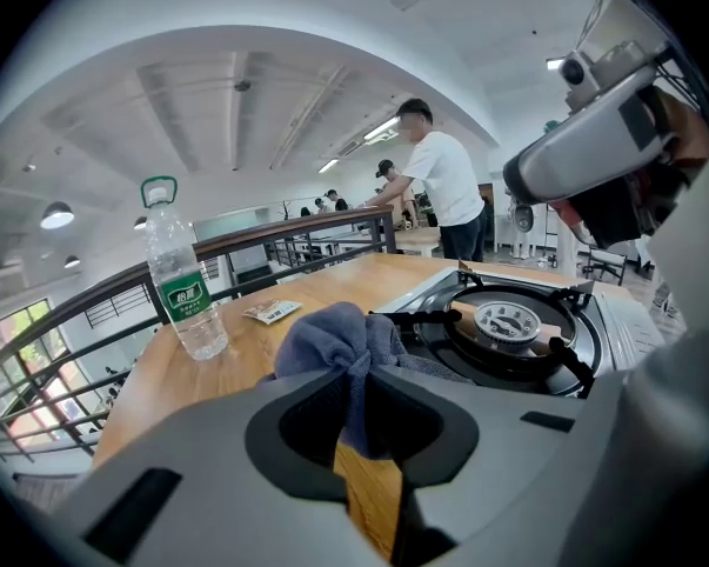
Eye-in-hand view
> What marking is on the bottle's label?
The label is green with white lettering on it.
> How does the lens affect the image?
The wide-angle lens bends straight lines and darkens the corners of the image.
> How far into the scene is the dark blue cloth at pixel (327,339), counting from the camera (inches)? Reply in plain English.
I'd estimate 4.4 inches.
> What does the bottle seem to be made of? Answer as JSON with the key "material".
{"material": "clear plastic"}
> is the portable stove at pixel (468,351) further away than 3 inches from cam
(yes/no)
Yes.
